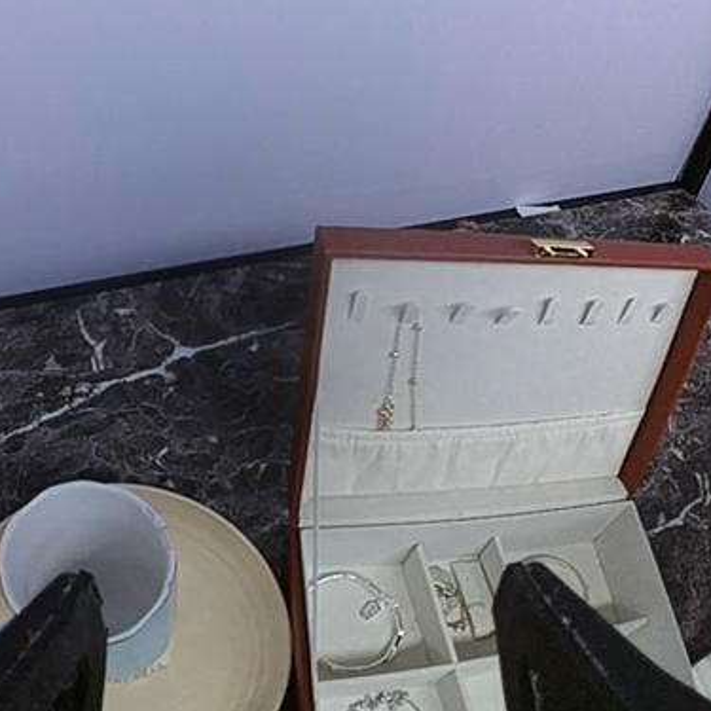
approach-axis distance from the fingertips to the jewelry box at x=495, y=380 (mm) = 221
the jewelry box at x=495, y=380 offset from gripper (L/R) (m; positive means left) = -0.109
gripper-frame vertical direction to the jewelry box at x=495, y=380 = down
